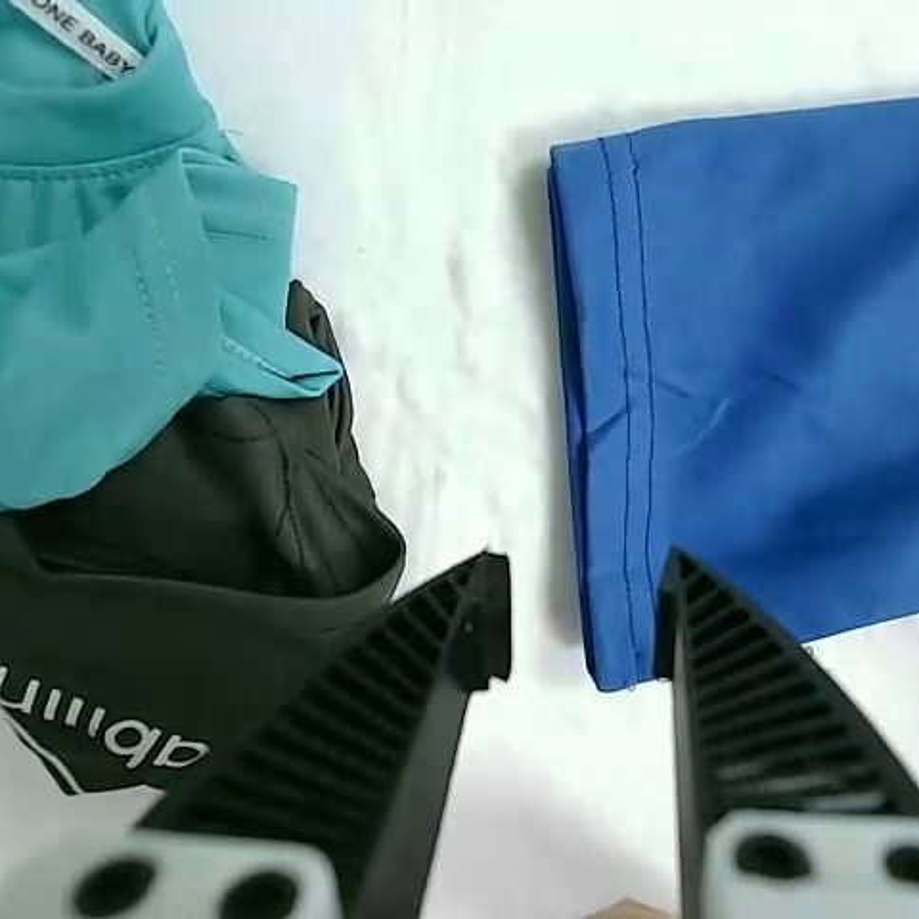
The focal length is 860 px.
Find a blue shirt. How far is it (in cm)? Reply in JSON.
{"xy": [837, 385], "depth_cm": 24.5}
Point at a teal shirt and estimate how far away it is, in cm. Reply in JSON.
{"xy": [90, 290], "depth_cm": 18.5}
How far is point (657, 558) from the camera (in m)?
0.25
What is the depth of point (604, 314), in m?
0.24
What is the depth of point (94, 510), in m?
0.22
